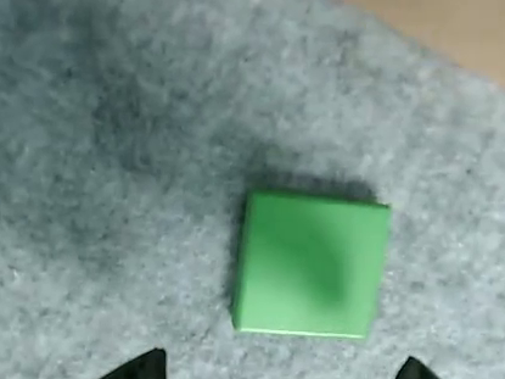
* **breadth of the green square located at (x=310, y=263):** 4 centimetres
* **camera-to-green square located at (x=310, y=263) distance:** 14 centimetres
